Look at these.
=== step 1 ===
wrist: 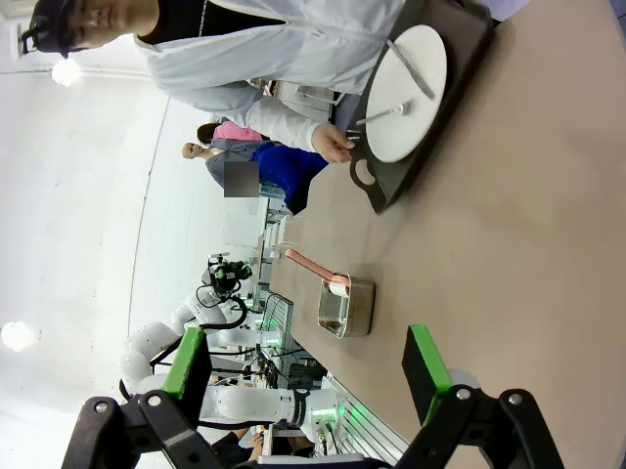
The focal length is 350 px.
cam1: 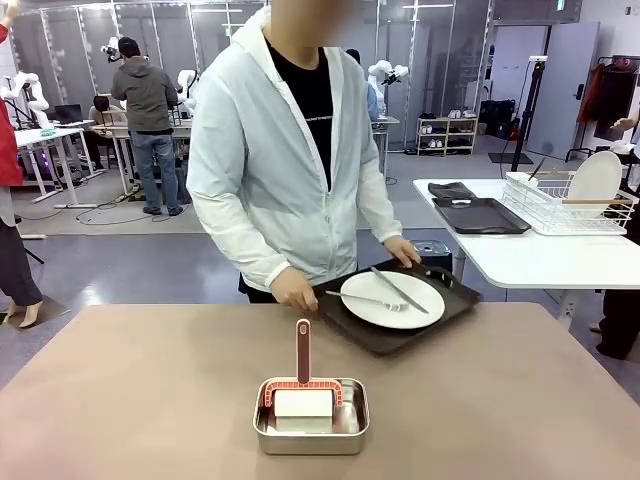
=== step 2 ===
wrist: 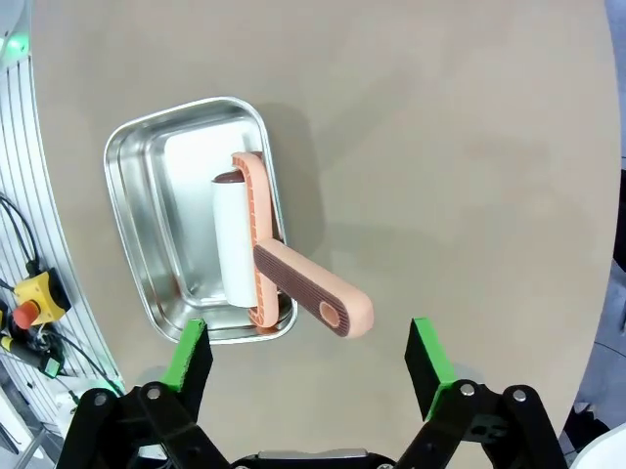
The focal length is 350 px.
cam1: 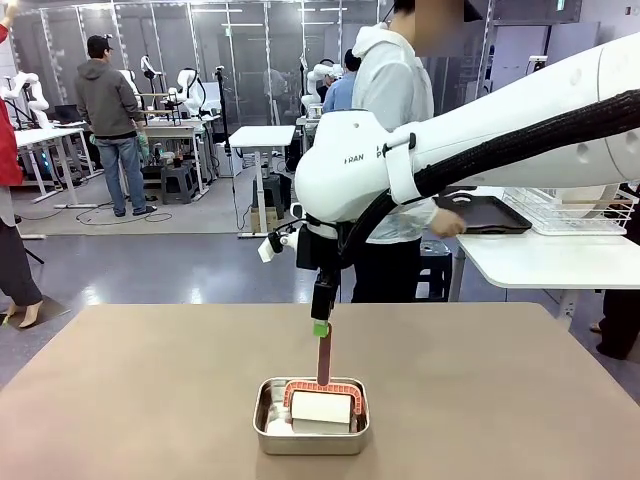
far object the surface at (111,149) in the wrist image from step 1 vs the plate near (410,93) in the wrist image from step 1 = The surface at (111,149) in the wrist image from step 1.
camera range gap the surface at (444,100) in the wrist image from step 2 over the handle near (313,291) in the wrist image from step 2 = 8 cm.
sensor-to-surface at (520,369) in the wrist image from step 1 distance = 31 cm.
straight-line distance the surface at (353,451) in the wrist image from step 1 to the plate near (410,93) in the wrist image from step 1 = 96 cm.
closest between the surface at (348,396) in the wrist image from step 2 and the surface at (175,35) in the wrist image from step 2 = The surface at (175,35) in the wrist image from step 2.
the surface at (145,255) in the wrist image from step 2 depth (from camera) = 28 cm.
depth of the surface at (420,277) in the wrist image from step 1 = 53 cm.
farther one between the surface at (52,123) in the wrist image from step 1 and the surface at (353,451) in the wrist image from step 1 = The surface at (52,123) in the wrist image from step 1.
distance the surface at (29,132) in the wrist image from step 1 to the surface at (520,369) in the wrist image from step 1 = 537 cm.
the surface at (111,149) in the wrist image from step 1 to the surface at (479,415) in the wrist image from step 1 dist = 478 cm.
